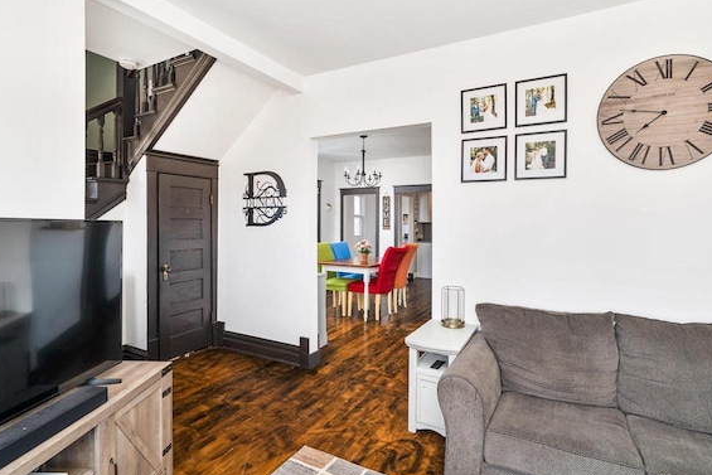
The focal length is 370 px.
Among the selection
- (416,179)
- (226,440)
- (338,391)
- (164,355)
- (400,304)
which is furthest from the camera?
(416,179)

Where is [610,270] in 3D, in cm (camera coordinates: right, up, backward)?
(160, -20, -231)

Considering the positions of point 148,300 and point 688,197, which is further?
point 148,300

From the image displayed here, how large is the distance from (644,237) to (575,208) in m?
0.41

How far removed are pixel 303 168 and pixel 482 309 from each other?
2050 mm

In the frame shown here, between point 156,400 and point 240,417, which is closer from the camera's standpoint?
point 156,400

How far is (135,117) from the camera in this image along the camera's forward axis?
11.0 feet

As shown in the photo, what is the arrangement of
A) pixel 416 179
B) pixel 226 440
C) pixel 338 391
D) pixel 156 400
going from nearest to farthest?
pixel 156 400 < pixel 226 440 < pixel 338 391 < pixel 416 179

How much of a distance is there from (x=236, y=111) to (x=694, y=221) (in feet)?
11.9

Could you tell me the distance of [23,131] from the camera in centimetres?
166

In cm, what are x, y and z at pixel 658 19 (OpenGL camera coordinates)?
(181, 130, -214)

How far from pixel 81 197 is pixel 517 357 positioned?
2.49 metres

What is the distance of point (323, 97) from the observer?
132 inches

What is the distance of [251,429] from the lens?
2.50 m

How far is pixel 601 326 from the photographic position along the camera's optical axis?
2.07 meters

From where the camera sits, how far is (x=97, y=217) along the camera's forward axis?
322 cm

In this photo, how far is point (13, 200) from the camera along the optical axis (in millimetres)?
1634

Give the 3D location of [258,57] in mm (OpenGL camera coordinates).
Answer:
(-778, 1452, -2968)

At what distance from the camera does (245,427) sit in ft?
8.27

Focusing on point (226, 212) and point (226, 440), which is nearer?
point (226, 440)

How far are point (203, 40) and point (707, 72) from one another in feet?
10.2

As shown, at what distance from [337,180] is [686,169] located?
6.60m

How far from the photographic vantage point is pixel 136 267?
3515mm
